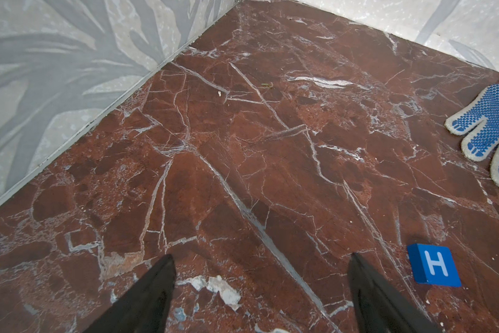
Prompt: Should the TCP slide left or right to align with the blue dotted glove @ <498, 112>?
Response: right

Prompt: would 42 centimetres of forward travel leave the gripper short of the blue dotted glove @ <498, 112>
Write 1 for yes and 0 for no.
Response: 0

